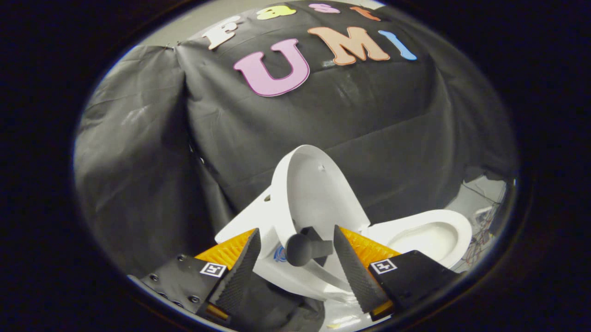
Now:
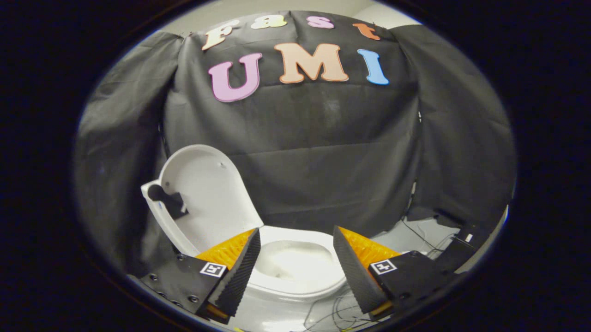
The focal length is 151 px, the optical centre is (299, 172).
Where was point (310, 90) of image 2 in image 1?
[365, 71]
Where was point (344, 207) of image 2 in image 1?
[422, 183]
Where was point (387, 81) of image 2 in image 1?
[415, 56]
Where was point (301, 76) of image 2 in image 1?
[352, 57]
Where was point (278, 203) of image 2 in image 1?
[368, 195]
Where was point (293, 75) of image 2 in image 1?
[345, 56]
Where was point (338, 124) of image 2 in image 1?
[399, 101]
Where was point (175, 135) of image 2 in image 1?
[218, 151]
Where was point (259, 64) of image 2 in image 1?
[299, 49]
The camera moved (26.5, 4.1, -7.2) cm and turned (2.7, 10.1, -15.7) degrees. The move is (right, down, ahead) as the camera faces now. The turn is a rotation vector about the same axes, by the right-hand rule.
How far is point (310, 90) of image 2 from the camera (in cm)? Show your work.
Match in image 1: (365, 71)
Lens distortion: too large to triangulate
Depth by eye ≈ 61.2 cm
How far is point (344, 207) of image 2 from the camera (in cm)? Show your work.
Match in image 1: (422, 183)
Lens distortion: too large to triangulate
Depth by eye ≈ 81.4 cm
